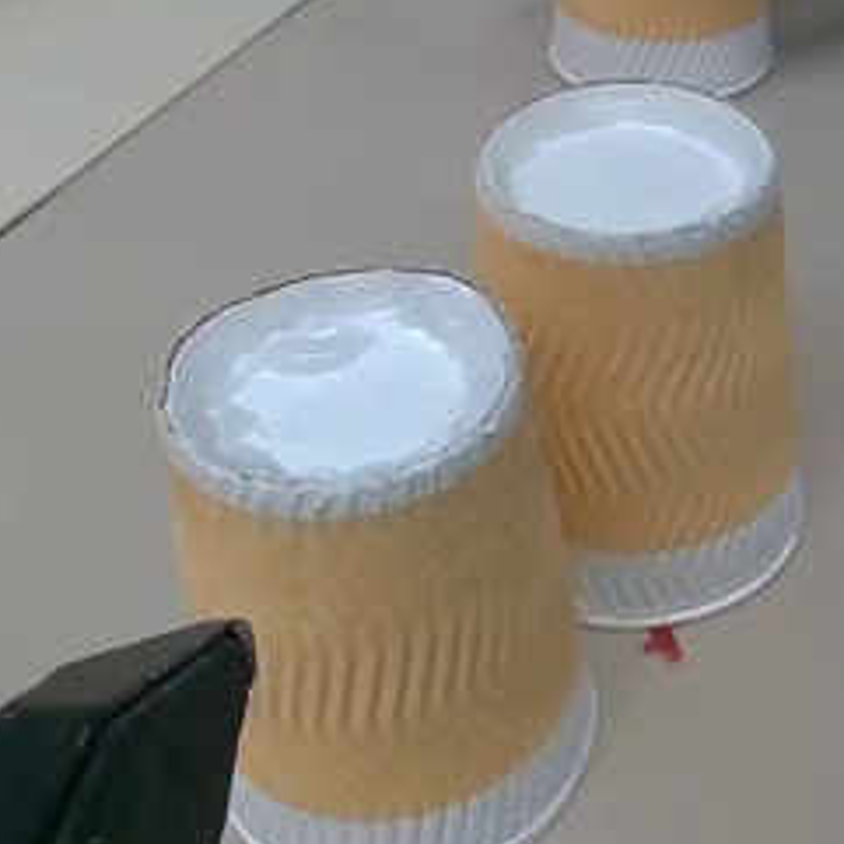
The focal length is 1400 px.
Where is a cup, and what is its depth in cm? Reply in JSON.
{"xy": [358, 471], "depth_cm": 19.5}
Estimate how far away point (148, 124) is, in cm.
42.3
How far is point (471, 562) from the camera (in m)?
0.21
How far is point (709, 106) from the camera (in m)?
0.25
